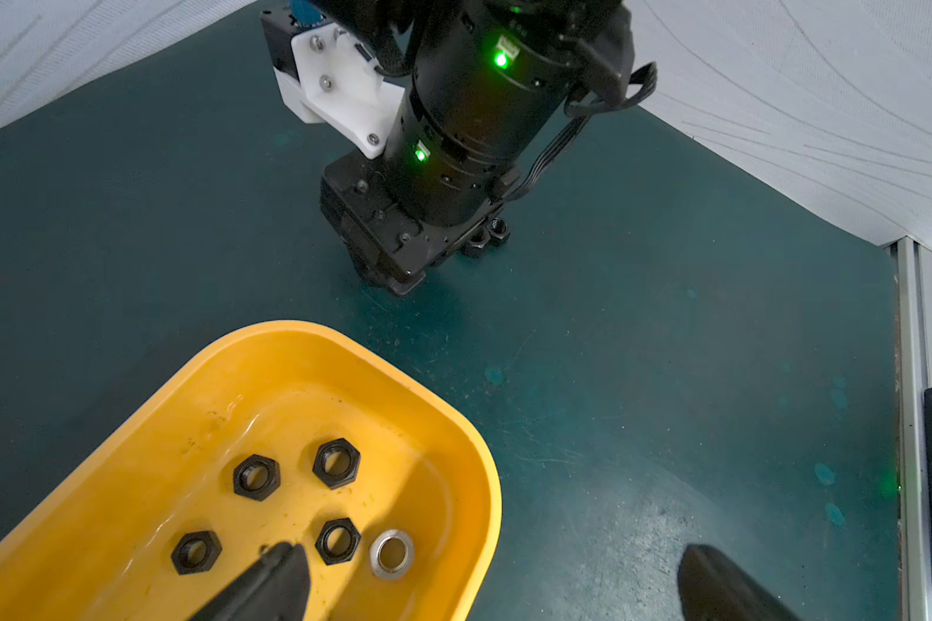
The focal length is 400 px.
From the hand's current position, the black nut located at (199, 547) is to the left.
In the pointing direction, the distance still to close between the jaws and the black nut located at (199, 547) is eight centimetres.
